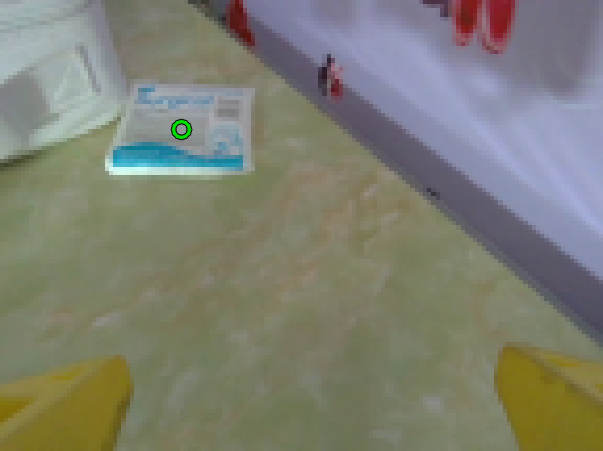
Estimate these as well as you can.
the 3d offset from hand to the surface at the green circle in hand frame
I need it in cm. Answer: 9.1 to the left, then 2.5 up, then 20.0 forward
